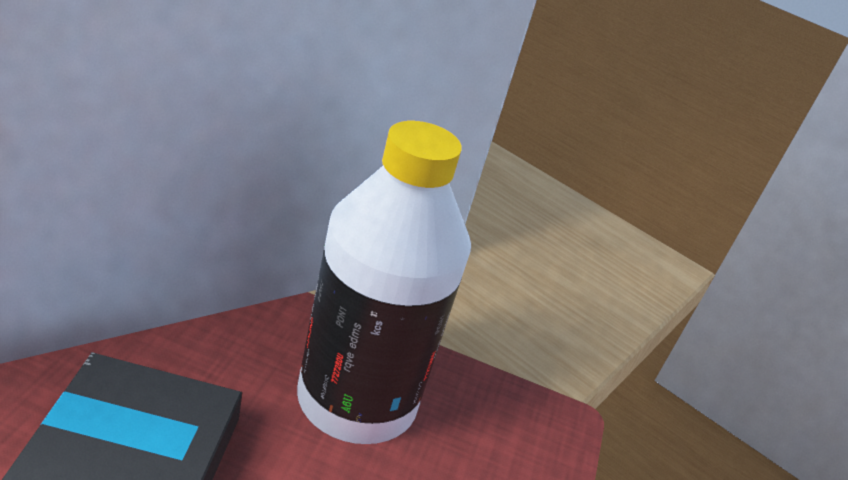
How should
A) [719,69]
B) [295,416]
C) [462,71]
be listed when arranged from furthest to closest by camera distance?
[719,69] → [462,71] → [295,416]

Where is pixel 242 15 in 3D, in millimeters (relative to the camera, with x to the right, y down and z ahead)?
(-75, -93, 326)

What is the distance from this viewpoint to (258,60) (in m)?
0.343

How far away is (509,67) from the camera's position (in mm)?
433

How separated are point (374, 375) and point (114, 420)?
111 mm

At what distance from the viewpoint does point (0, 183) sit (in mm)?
313

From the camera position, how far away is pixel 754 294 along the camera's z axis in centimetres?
137.1

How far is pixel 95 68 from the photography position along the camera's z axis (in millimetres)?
306

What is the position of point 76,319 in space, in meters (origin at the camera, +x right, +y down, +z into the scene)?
(-0.165, 0.038, 0.375)

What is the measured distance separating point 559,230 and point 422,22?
0.771ft

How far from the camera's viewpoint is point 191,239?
0.383m

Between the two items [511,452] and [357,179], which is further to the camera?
[357,179]

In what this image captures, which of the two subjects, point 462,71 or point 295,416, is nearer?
point 295,416

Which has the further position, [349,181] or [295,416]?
[349,181]

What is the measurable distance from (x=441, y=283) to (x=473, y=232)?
21.9cm

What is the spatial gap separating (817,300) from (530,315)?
101.0cm

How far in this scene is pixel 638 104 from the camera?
269.6 cm

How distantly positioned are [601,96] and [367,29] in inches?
95.60

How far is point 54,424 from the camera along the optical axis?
0.322m

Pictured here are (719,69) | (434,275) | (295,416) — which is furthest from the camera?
(719,69)

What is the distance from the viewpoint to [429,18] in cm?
38.1

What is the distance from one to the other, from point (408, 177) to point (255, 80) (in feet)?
0.302

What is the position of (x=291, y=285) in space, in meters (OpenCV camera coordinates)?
(-0.075, 0.026, 0.443)
